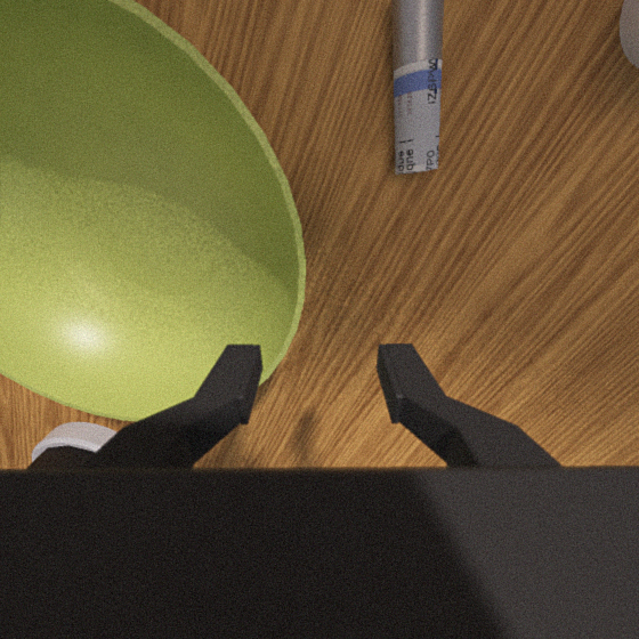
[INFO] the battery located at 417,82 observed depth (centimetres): 13.0
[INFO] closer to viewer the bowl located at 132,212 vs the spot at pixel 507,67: spot at pixel 507,67
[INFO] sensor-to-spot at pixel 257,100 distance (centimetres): 15.2
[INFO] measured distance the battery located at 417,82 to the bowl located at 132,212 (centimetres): 16.5
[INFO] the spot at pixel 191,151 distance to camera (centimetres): 15.6
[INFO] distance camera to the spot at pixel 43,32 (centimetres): 11.3
